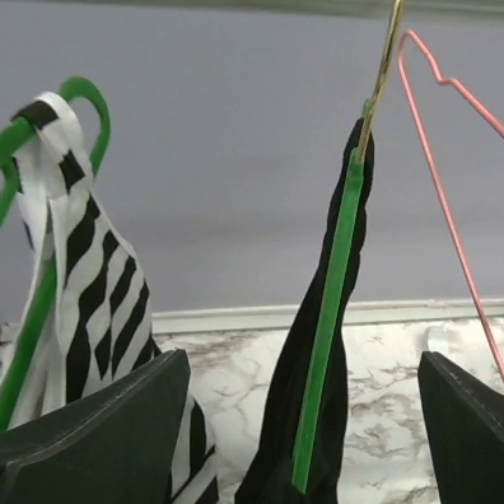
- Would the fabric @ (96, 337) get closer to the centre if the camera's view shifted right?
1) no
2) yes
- 1) no
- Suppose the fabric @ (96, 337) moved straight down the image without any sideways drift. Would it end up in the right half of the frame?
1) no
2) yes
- 1) no
